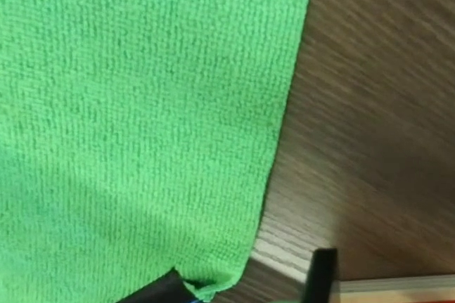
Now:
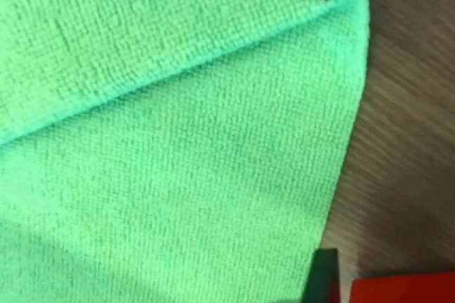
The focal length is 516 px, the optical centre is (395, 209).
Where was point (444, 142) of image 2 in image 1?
out of view
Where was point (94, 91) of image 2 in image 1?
out of view
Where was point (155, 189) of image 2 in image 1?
[78, 61]
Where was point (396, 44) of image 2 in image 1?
out of view
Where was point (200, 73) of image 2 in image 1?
out of view
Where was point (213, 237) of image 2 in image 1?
[153, 123]
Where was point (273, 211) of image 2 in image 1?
[222, 90]
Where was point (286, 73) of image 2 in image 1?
out of view
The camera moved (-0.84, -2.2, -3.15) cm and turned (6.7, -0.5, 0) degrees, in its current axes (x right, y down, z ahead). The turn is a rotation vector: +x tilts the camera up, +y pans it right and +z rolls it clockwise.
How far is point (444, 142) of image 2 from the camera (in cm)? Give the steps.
Match in image 1: out of view, so can't triangulate
Depth ≈ 20.9 cm
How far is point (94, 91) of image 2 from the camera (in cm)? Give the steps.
Match in image 1: out of view, so can't triangulate
Depth ≈ 19.3 cm
